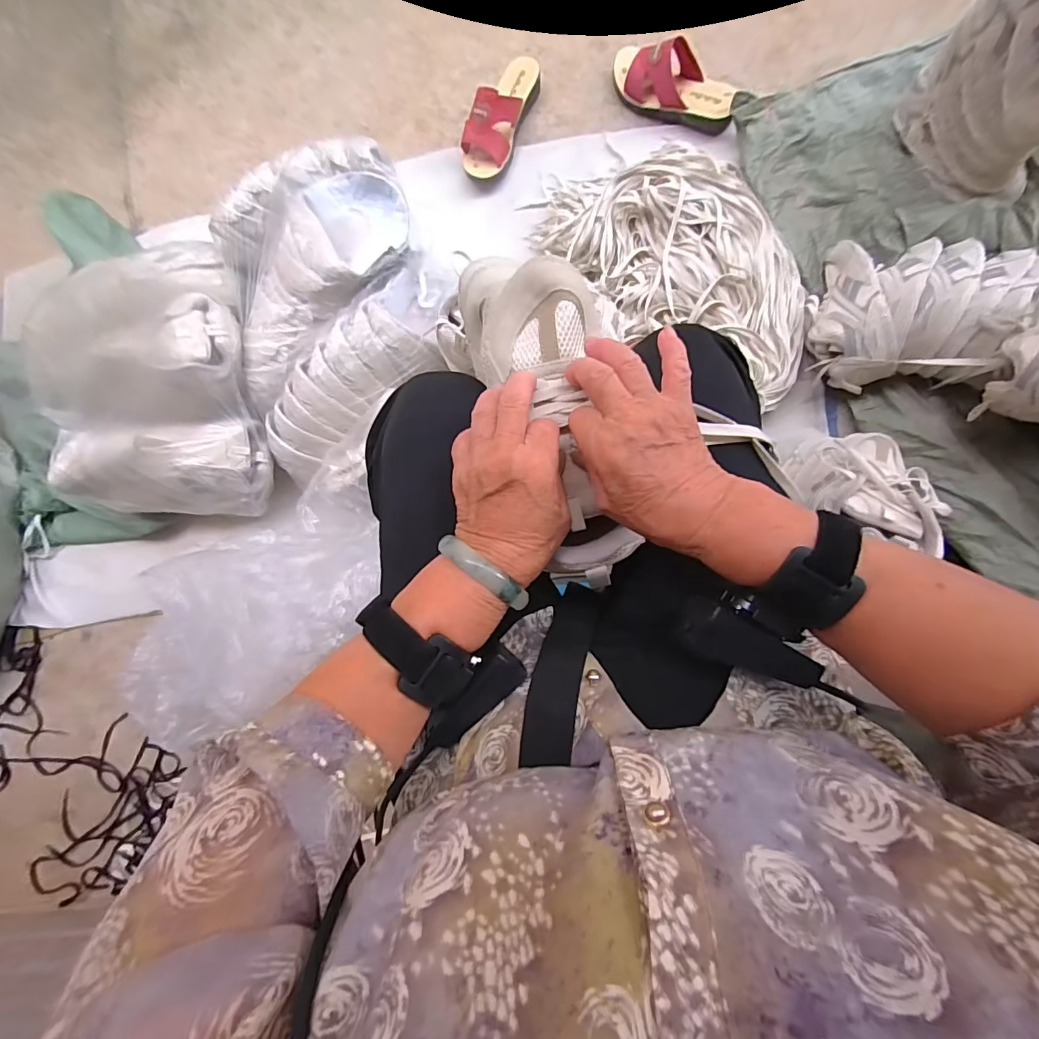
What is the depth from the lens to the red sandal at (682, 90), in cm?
78.1
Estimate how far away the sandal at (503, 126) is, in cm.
83.0
